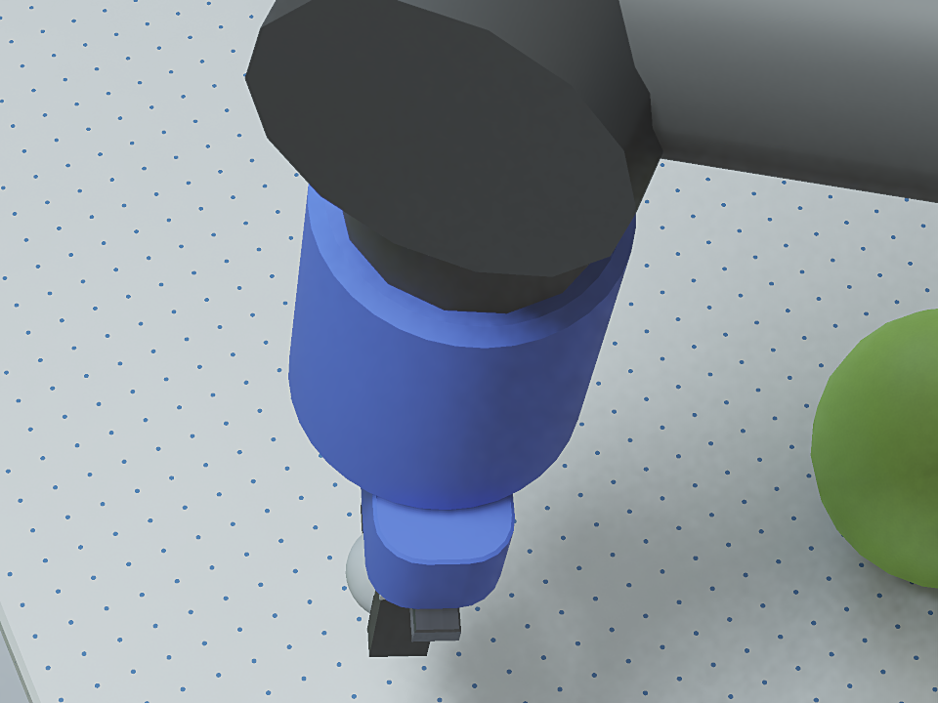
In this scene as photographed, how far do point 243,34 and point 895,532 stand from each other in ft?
0.952

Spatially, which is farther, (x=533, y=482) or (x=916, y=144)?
(x=533, y=482)

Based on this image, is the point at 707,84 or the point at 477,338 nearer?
the point at 707,84

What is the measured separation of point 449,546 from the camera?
1.891ft

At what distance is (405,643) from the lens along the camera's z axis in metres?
0.671

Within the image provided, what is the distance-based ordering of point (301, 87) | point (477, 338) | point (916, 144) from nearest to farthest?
1. point (916, 144)
2. point (301, 87)
3. point (477, 338)

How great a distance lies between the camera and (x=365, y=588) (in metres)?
0.673

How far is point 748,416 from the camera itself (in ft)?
2.703

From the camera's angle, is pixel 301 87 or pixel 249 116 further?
pixel 249 116

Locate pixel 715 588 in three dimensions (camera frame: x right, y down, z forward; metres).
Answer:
(0.073, 0.070, 0.793)

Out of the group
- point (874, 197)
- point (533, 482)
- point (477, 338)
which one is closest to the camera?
point (477, 338)

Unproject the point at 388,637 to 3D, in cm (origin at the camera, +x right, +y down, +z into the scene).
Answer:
(-2.0, 7.1, 66.7)

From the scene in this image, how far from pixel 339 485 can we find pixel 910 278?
19.4 centimetres

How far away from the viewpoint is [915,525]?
74.4 centimetres

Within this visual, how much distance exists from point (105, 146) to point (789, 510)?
0.825 ft

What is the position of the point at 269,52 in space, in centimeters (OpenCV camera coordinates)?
(-3.3, -5.0, 44.5)

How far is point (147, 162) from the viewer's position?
2.854ft

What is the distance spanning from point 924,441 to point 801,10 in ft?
1.106

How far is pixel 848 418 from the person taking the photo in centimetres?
75.5

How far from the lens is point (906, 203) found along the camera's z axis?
0.867 metres

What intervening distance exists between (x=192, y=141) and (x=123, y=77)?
0.035 m

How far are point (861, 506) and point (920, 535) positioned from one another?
1.9 centimetres

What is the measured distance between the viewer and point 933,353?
0.750 m
